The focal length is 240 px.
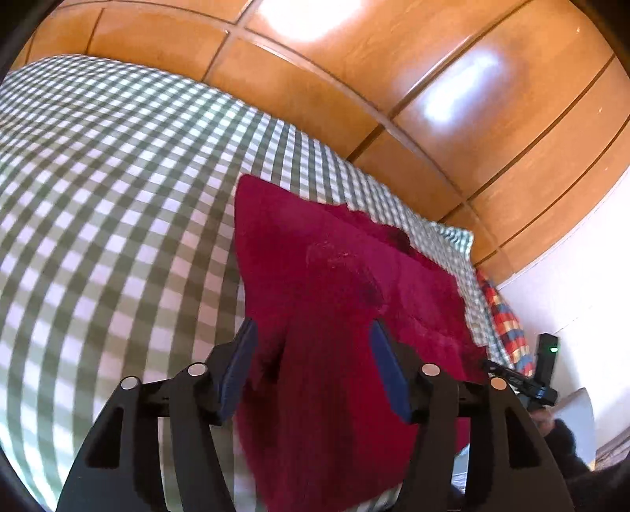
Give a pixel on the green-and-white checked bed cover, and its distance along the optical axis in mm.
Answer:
(118, 197), 156 mm

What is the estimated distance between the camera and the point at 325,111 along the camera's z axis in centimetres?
46.6

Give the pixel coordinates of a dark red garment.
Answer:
(335, 256)

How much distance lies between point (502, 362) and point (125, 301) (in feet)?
2.805

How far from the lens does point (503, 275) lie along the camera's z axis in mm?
1049

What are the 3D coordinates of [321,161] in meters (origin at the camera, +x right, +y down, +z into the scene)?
(0.012, -0.183, 0.414)

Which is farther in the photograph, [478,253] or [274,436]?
[478,253]

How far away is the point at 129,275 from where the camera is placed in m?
0.136

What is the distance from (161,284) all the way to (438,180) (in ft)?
2.312

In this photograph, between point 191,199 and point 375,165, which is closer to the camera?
point 191,199

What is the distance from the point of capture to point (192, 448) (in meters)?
0.041

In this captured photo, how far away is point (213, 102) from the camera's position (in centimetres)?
31.7

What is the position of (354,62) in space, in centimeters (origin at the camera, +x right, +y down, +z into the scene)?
(8.3, -41.6, 37.2)

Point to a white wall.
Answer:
[571,276]

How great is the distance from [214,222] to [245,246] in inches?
2.01

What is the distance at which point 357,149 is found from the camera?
54.4cm

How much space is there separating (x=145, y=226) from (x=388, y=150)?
55.8 cm

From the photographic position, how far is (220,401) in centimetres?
6.1

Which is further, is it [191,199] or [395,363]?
[191,199]

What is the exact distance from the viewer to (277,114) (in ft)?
1.527
